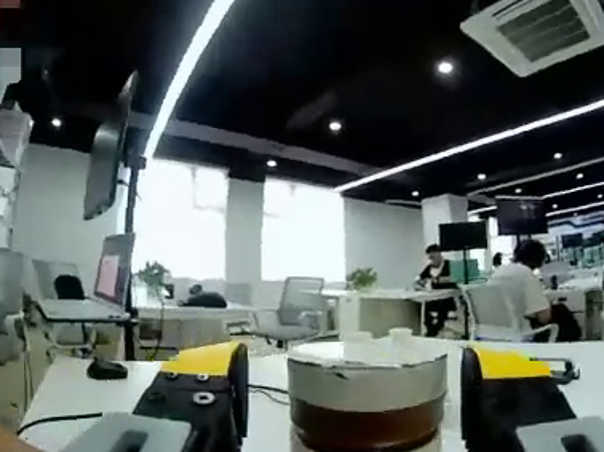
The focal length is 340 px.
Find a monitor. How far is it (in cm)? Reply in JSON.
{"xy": [468, 235], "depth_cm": 392.2}
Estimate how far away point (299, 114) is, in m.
3.880
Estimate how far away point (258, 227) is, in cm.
501.6
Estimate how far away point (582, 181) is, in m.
5.255
